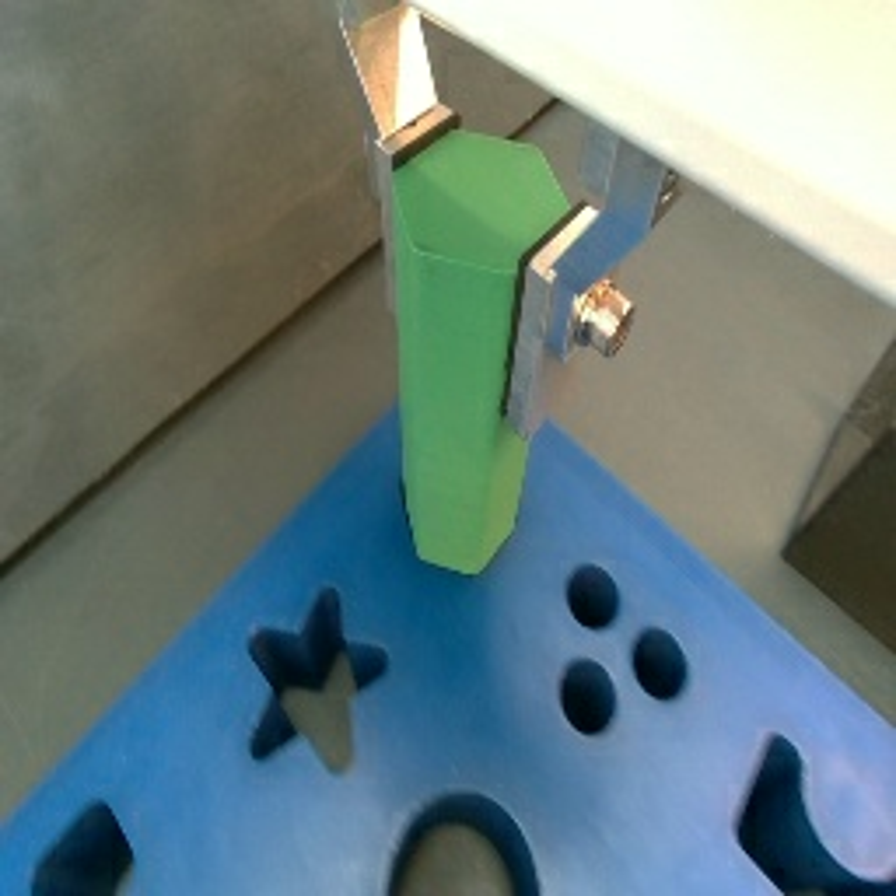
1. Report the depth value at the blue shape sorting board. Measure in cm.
about 18.5 cm
